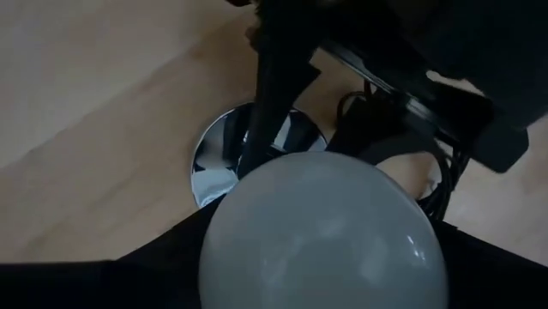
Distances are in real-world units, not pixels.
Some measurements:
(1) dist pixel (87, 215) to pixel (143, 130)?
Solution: 61 mm
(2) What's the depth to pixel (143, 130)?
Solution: 171 mm
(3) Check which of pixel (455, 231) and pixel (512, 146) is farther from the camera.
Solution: pixel (512, 146)
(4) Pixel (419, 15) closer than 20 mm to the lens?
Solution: no
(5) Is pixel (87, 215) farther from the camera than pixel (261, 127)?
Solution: yes
